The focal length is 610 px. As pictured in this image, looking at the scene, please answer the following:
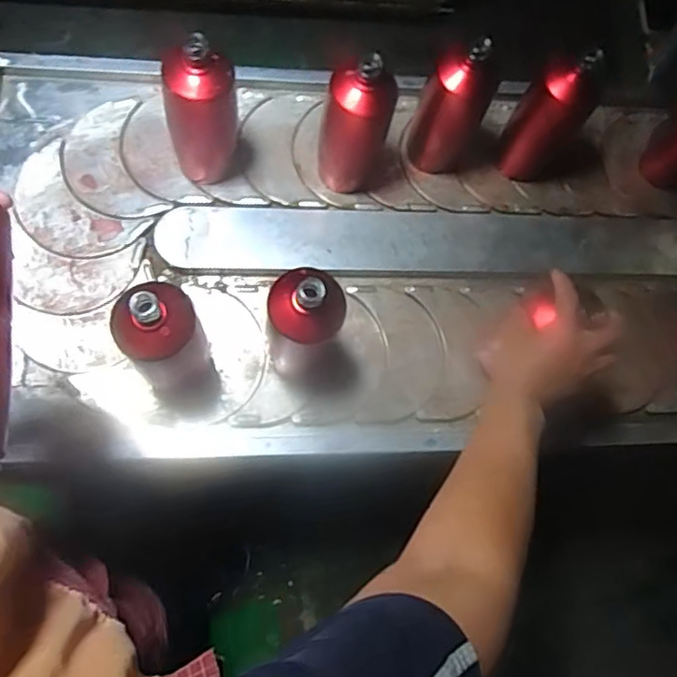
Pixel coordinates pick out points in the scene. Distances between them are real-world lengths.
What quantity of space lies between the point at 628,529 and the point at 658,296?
0.826 meters

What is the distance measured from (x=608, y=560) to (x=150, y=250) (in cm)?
130.4

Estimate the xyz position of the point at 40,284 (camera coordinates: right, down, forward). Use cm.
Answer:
(-36.5, -6.6, 74.2)

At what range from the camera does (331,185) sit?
2.736ft

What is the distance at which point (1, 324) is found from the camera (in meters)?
0.411

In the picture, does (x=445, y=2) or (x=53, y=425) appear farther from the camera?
(x=445, y=2)

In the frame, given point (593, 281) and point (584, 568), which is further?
point (584, 568)

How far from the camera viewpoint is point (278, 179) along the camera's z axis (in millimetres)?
838

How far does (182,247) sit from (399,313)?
0.961 ft

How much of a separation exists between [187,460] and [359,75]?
1.554 ft

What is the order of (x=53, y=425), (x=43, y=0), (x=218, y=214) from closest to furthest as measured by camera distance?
(x=53, y=425) < (x=218, y=214) < (x=43, y=0)

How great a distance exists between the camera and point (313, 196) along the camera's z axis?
826mm

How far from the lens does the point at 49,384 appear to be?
716 mm

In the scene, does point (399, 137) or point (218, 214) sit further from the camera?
point (399, 137)

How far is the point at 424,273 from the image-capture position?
811mm

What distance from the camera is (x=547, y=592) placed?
4.975ft

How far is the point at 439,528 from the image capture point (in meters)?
0.417

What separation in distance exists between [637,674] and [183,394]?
1.164m

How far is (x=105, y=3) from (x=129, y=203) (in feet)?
3.843

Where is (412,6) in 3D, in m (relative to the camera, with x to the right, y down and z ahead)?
(0.210, -0.938, 1.710)

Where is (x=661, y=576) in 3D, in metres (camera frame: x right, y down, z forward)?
(0.733, 0.540, 1.374)

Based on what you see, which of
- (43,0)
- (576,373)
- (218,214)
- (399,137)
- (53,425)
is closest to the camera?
(576,373)

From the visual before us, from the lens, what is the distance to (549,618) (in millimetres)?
1469
